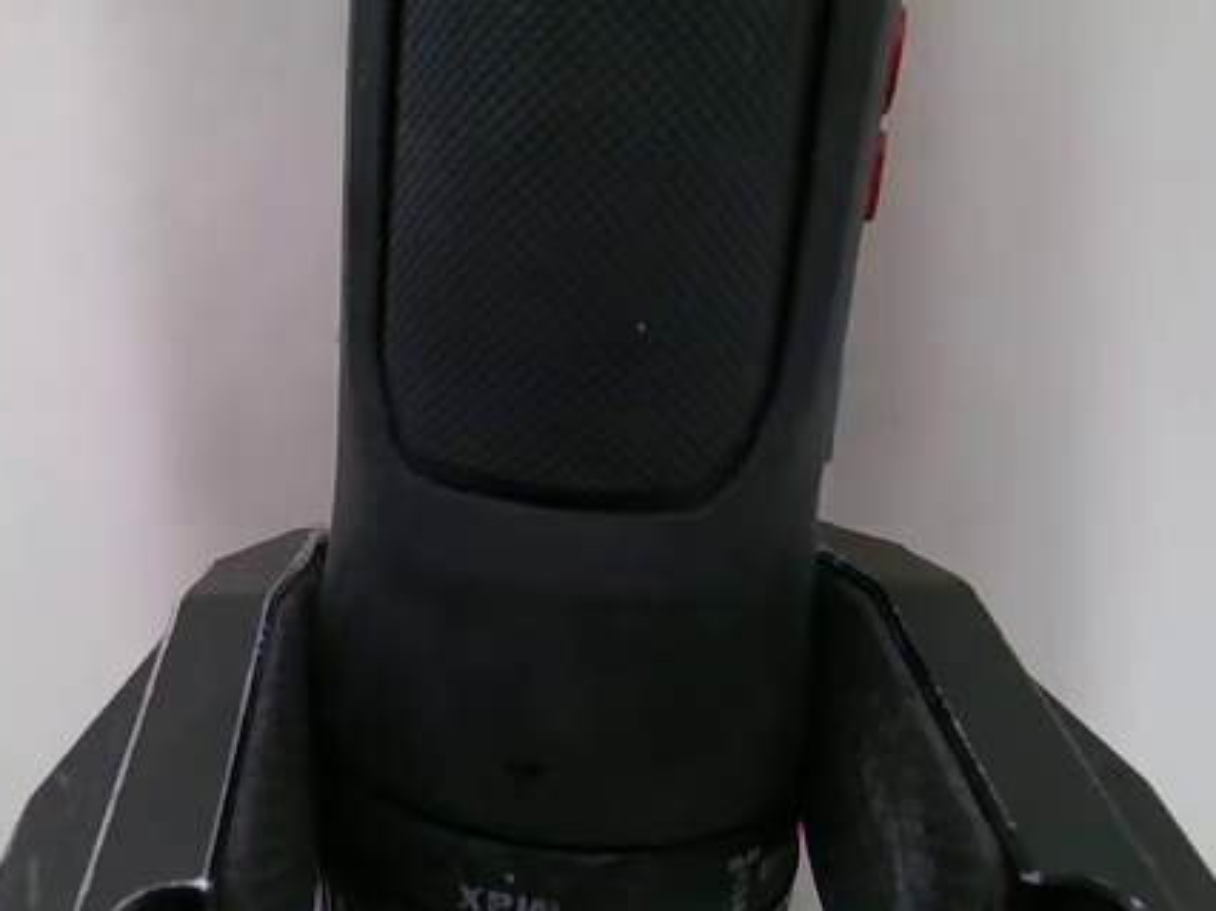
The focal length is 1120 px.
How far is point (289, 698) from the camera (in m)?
0.076
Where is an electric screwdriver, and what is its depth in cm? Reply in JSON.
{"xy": [623, 67], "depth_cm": 6.3}
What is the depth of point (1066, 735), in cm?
6.5
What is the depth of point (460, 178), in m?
0.066
